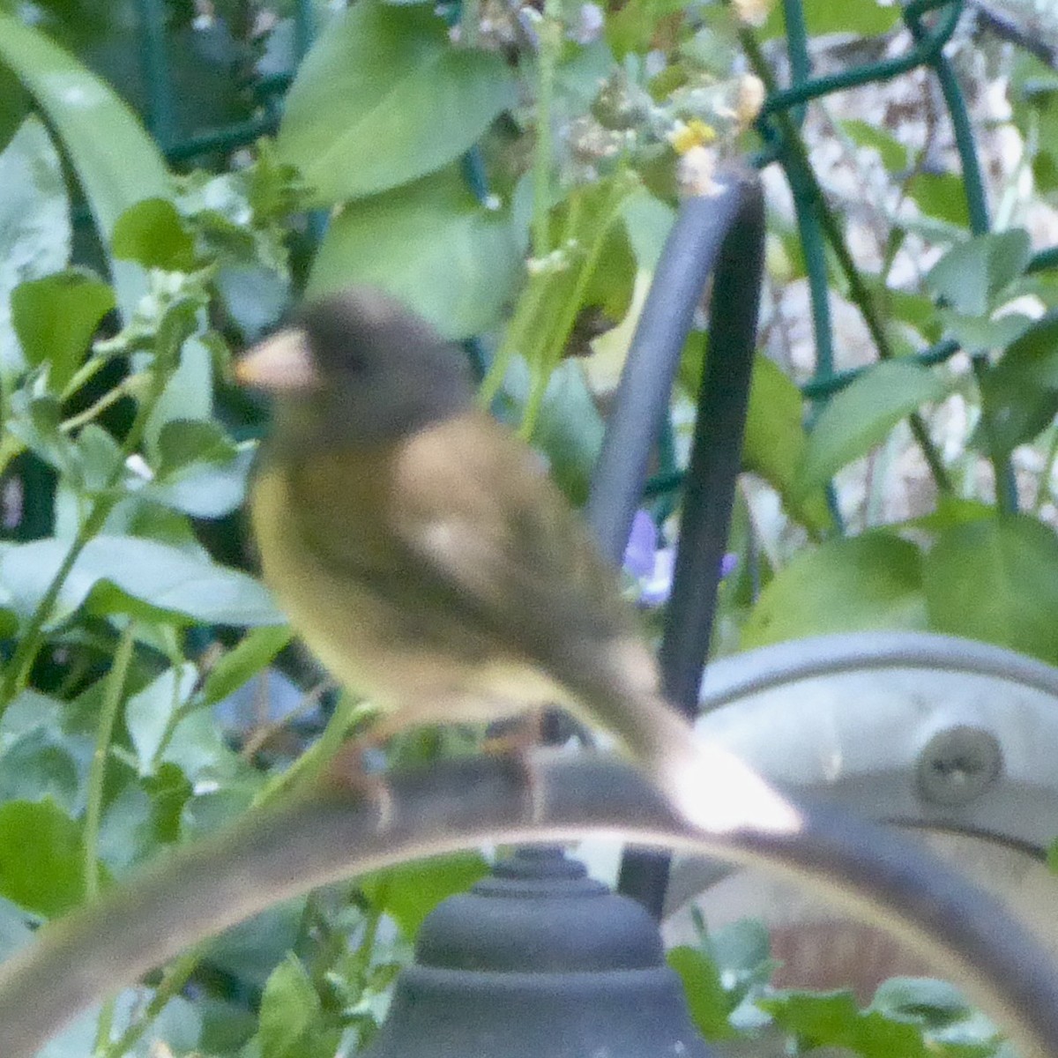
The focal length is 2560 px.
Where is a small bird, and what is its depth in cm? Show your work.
Position in the image: (435, 539)
Endpoints: (265, 339), (672, 788)
Span in pixels = sqrt((672 - 265)**2 + (788 - 339)**2) = 606 px
True span ~ 11.8 cm
Distance from the camera = focal length * true span / span in pixels = 2560 * 11.8 / 606 = 49.8 cm
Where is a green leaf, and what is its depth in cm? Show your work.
Position in the image: (424, 254)
Endpoints: (324, 234), (519, 271)
Span in pixels = sqrt((519 - 324)**2 + (271 - 234)**2) = 198 px
True span ~ 5.4 cm
Distance from the camera = focal length * true span / span in pixels = 2560 * 5.4 / 198 = 69.8 cm
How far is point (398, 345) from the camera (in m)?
0.56
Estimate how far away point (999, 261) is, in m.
0.71
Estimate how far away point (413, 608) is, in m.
0.49
